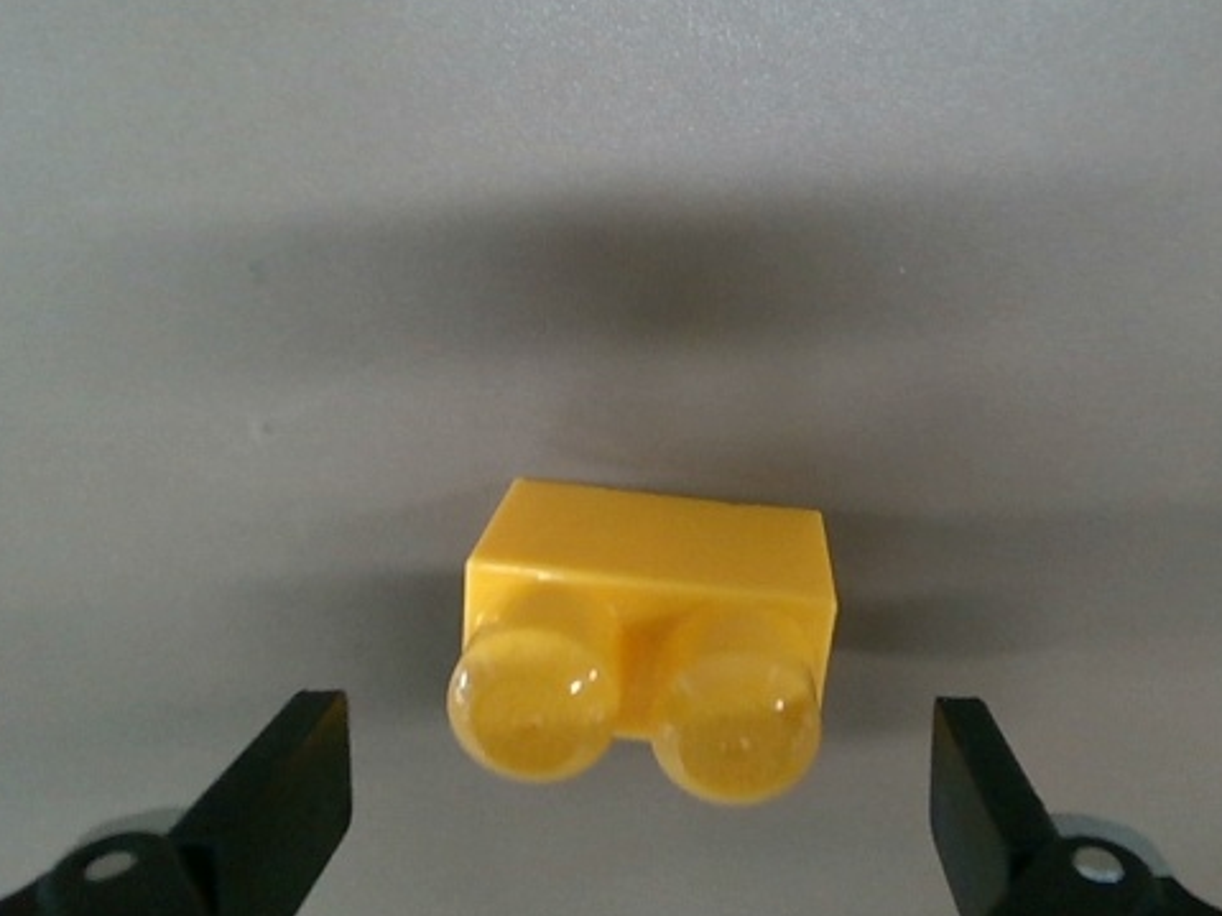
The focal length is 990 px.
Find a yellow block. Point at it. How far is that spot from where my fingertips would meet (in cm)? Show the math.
Where the fingertips would meet: at (644, 719), depth ~ 16.4 cm
Yellow block: at (667, 621), depth ~ 16.5 cm
Ahead = object depth - fingertip depth = 16.5 - 16.4 = 0.1 cm
Right of the fingertips ~ 0.4 cm
Down from the fingertips ~ -1.6 cm
Straight-line distance = sqrt(ahead**2 + right**2 + down**2) = sqrt(0.1**2 + 0.4**2 + (-1.6)**2) = 1.7 cm
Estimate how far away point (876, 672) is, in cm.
20.5
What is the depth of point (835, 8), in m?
0.175
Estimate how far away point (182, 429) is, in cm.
19.5
